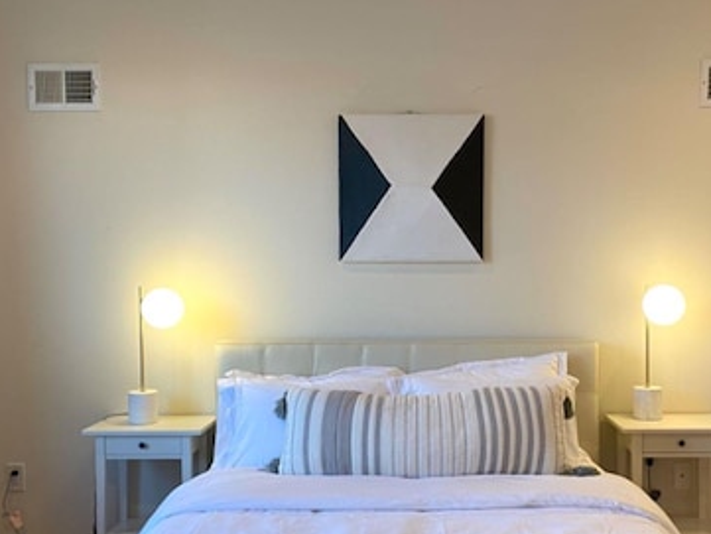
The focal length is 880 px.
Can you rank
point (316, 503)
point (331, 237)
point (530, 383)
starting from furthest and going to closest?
point (331, 237) > point (530, 383) > point (316, 503)

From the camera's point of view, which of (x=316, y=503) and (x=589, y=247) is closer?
(x=316, y=503)

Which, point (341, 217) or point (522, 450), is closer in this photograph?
point (522, 450)

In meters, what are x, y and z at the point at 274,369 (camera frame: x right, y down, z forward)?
(-0.32, 0.41, 3.53)

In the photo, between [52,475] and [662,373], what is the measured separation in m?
2.55

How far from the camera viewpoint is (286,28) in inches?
143

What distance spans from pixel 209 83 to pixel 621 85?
1.66 metres

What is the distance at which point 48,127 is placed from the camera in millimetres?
3692

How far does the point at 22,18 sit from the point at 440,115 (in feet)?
5.66

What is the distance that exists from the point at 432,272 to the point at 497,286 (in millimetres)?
271

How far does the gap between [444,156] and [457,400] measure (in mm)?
1079

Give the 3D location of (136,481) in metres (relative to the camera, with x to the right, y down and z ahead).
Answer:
(-0.90, 0.89, 3.66)

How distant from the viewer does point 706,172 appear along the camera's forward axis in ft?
11.6

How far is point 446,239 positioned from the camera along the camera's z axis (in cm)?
357

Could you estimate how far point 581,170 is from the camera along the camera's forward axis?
3.56 meters

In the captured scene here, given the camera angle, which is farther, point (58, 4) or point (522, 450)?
point (58, 4)

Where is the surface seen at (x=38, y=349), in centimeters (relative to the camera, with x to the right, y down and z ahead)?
(-130, 34, 369)

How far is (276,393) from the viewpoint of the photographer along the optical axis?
3185mm

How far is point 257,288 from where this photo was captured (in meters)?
3.64

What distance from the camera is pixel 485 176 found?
3.58 metres

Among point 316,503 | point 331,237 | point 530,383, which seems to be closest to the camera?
point 316,503

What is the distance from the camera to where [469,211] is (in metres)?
3.57

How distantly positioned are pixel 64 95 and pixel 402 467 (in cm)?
206
